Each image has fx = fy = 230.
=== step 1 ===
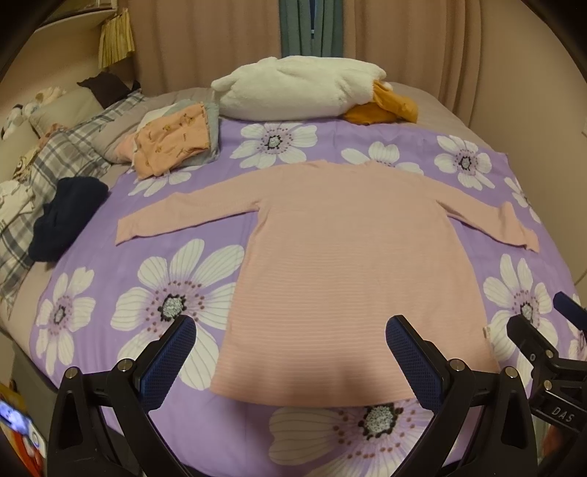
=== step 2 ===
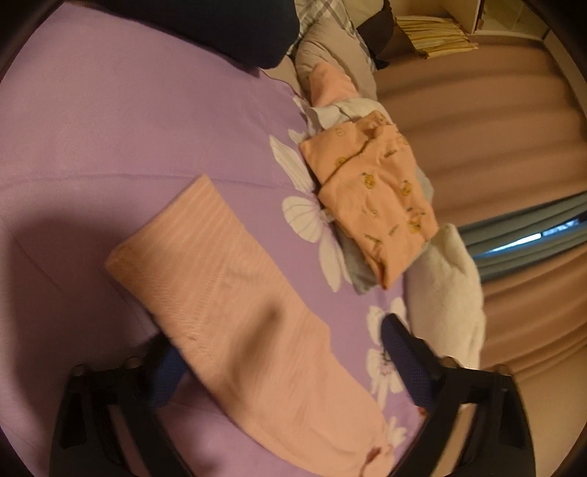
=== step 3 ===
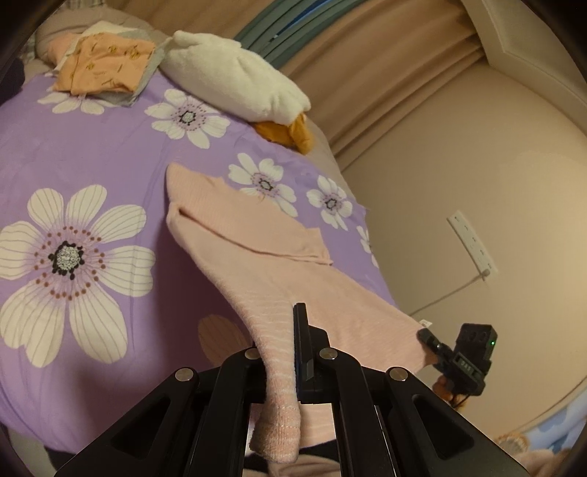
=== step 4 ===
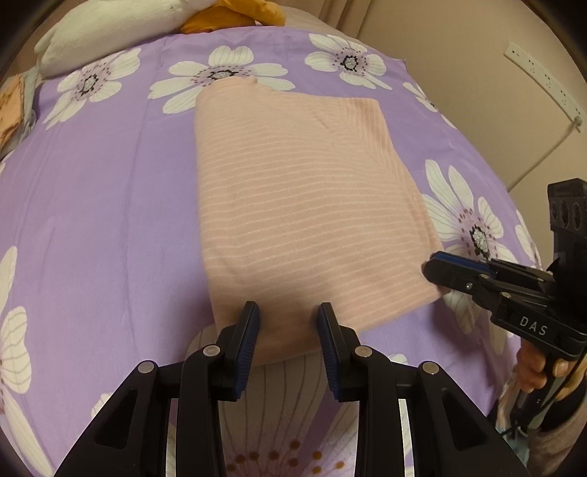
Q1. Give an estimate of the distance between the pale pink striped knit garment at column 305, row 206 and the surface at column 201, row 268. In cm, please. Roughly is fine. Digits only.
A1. 8

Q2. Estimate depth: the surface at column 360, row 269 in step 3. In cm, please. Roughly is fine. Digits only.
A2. 74

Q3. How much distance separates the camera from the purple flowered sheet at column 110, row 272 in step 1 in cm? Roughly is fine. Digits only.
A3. 33

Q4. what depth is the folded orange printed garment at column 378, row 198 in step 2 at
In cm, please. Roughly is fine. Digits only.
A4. 30

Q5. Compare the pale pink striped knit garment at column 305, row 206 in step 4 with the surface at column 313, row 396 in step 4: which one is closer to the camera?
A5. surface at column 313, row 396 in step 4

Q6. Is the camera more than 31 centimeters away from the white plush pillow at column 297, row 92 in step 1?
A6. Yes.

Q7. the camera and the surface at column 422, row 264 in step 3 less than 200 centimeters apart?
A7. Yes.

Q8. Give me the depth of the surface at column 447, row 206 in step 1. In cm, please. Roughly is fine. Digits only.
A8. 38

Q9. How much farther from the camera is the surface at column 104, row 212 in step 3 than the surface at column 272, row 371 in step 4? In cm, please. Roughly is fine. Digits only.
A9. 11

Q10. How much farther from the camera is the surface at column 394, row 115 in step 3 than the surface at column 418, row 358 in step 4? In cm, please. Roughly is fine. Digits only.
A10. 125

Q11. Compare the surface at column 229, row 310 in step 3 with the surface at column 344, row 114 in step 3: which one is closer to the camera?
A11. surface at column 229, row 310 in step 3

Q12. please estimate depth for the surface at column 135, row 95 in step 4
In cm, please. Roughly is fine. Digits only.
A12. 22

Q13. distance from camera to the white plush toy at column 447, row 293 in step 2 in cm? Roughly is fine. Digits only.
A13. 38

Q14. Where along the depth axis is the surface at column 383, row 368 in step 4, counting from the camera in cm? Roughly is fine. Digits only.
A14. 7

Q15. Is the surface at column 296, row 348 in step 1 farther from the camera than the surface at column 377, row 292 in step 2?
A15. No.

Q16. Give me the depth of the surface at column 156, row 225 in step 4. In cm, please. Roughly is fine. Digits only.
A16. 14

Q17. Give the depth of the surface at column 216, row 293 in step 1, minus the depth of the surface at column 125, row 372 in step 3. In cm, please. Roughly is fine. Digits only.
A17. 15

